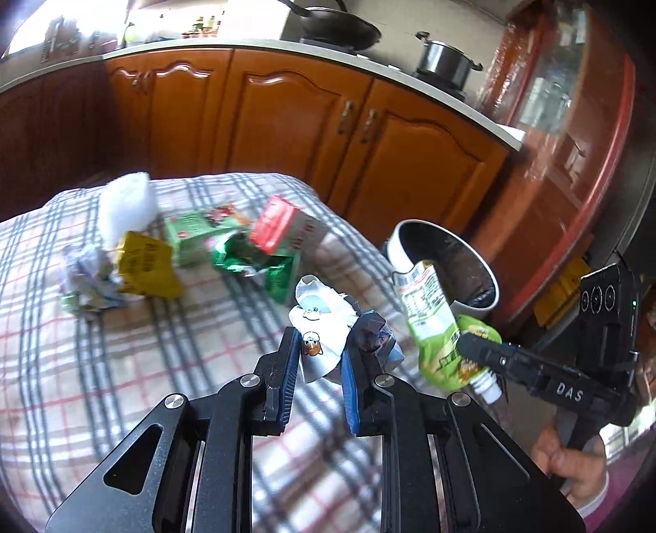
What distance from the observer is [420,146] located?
0.62 metres

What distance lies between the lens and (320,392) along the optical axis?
0.18m

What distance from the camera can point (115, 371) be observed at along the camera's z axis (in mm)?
134

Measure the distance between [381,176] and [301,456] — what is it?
733 mm

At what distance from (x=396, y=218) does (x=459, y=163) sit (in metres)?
0.28

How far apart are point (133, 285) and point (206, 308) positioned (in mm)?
69

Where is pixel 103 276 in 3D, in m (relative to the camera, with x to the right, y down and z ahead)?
(-0.166, 0.006, 0.146)

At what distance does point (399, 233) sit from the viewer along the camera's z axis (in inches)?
14.83

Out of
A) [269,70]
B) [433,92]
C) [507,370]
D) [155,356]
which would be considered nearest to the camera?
[507,370]

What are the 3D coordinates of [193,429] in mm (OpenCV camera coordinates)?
(-39, 51, 62)

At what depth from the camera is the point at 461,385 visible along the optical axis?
0.15m

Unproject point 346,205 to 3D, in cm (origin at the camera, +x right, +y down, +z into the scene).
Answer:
(9.9, -20.7, 80.2)

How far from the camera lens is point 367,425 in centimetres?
6.3

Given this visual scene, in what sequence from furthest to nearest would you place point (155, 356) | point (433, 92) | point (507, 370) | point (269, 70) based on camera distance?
1. point (269, 70)
2. point (433, 92)
3. point (155, 356)
4. point (507, 370)

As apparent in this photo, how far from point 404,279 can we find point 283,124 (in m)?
0.68

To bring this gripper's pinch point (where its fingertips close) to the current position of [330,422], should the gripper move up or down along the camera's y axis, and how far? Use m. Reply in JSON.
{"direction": "down", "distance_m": 0.072}

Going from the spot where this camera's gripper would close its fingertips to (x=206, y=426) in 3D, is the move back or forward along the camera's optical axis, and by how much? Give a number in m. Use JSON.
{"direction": "back", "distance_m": 0.067}

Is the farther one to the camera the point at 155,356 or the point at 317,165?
the point at 317,165

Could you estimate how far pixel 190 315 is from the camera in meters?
0.20

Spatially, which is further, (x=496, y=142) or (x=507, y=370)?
(x=496, y=142)

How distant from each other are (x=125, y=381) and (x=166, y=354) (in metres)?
0.04

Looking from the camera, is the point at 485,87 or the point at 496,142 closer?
the point at 496,142

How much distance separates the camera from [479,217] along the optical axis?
756 mm

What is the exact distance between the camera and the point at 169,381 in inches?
5.87

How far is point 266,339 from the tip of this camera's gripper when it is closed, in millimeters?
87

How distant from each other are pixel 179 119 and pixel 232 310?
2.986ft

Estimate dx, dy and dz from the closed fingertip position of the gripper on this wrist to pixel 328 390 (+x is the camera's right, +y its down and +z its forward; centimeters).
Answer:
(1.0, 5.7, 4.6)
